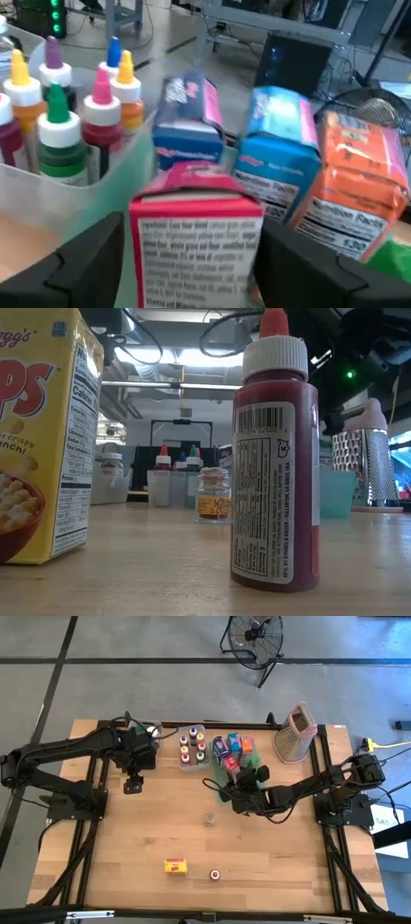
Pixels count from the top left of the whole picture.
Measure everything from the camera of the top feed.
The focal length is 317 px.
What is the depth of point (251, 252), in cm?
8.7
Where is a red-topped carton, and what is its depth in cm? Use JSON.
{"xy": [195, 258], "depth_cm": 9.0}
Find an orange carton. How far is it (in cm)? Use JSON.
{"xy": [361, 175], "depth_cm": 14.7}
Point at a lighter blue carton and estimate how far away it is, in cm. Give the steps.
Pixel: (275, 146)
Edges: (239, 141), (319, 163)
Size in pixels = sqrt((319 - 239)^2 + (163 - 141)^2) = 83 px
Real size: about 4.1 cm
Depth = focal length * real size / size in pixels = 317 * 4.1 / 83 = 15.7 cm
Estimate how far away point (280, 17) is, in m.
2.420
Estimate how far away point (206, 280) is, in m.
0.091
